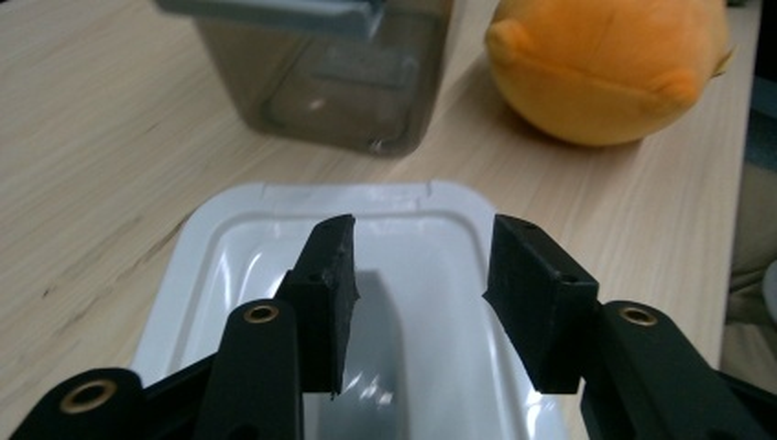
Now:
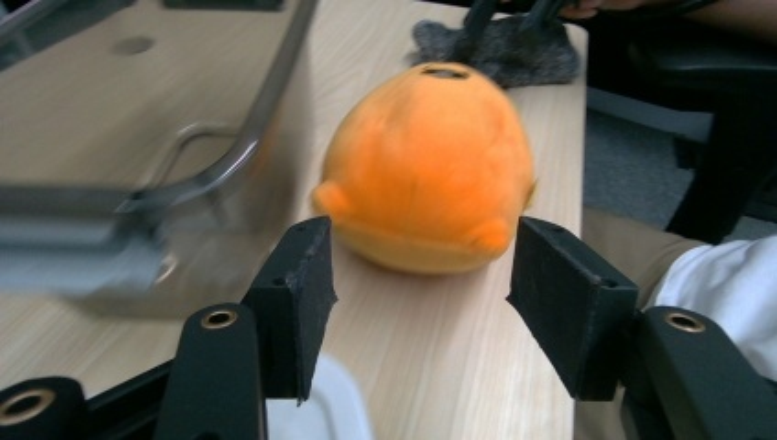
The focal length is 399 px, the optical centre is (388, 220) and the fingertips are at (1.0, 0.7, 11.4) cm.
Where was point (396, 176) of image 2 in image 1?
[592, 8]
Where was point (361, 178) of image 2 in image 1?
[549, 12]
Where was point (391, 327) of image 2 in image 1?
[533, 186]
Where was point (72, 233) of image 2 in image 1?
out of view
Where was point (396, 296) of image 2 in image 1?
[540, 160]
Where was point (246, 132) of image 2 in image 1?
out of view
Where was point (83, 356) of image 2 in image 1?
[243, 162]
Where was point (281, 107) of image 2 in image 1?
out of view
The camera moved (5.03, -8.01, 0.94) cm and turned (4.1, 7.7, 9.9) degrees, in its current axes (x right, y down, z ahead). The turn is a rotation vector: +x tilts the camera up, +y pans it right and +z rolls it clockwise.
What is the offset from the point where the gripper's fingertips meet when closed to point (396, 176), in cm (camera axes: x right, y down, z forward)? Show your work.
Match in image 1: (592, 8)
Lens distortion: small
Without the rotation = (592, 8) rotated by (-4.1, -7.7, -9.9) degrees = (490, 28)
Parallax in y = 28 - 176 = -148 px
Pixels from centre = 28 - 220 = -192 px
Depth = (focal length * move down - pixels from centre * move ahead) / parallax = (399 * (-8.01) - (-192) * 0.94) / (-148) = (-3195.99 - (-180.48)) / (-148) = -3015.51 / (-148) = 20.4 cm
Right of the camera = (x - centre x) * depth / focal length = (396 - 388) * 20.4 / 399 = 0.4 cm
Down from the camera = (y - centre y) * depth / focal length = (176 - 220) * 20.4 / 399 = -2.2 cm
From the fingertips = (right, down, depth) - fingertips = (0.4, -2.2, 20.4) - (1.0, 0.7, 11.4) = (-0.6, -2.9, 9.0) cm
Between the fingers? no
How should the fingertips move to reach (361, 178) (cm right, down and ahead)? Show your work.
Match in image 1: (549, 12)
Lens distortion: small
Without the rotation = (549, 12) rotated by (-4.1, -7.7, -9.9) degrees = (453, 36)
Parallax in y = 36 - 178 = -142 px
Pixels from centre = 36 - 220 = -184 px
Depth = (focal length * move down - pixels from centre * move ahead) / parallax = (399 * (-8.01) - (-184) * 0.94) / (-142) = (-3195.99 - (-172.96)) / (-142) = -3023.03 / (-142) = 21.3 cm
Right of the camera = (x - centre x) * depth / focal length = (361 - 388) * 21.3 / 399 = -1.4 cm
Down from the camera = (y - centre y) * depth / focal length = (178 - 220) * 21.3 / 399 = -2.2 cm
From the fingertips = (right, down, depth) - fingertips = (-1.4, -2.2, 21.3) - (1.0, 0.7, 11.4) = (-2.4, -2.9, 9.9) cm
Between the fingers? no
